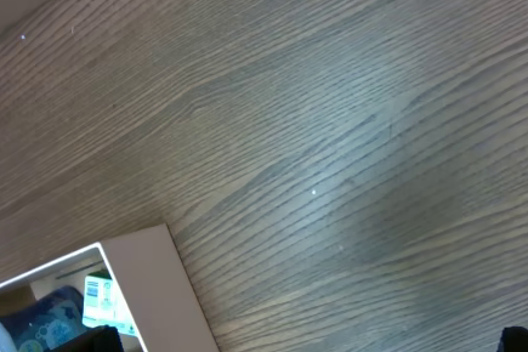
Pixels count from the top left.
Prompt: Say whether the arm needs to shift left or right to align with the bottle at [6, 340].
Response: Left, no doubt.

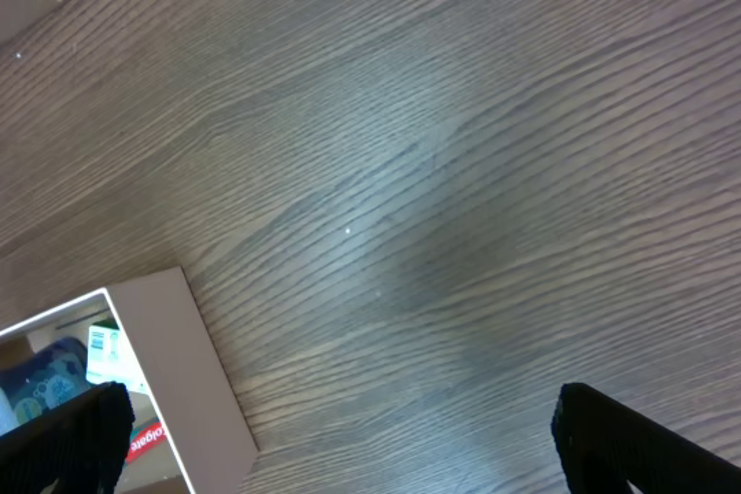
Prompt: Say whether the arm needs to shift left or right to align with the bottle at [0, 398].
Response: Left, no doubt.

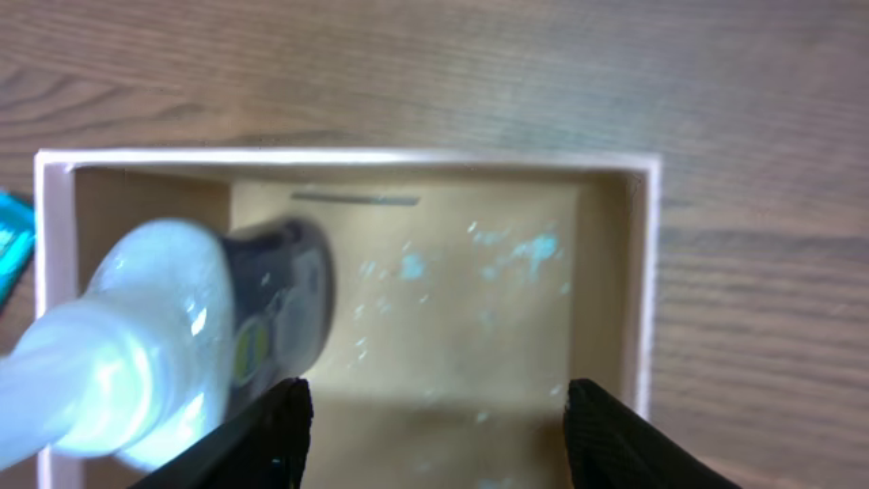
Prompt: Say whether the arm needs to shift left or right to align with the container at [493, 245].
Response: Right, no doubt.

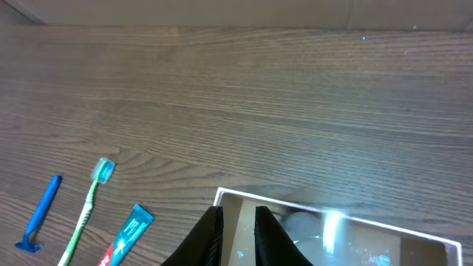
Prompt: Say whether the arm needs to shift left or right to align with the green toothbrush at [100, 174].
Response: Left, no doubt.

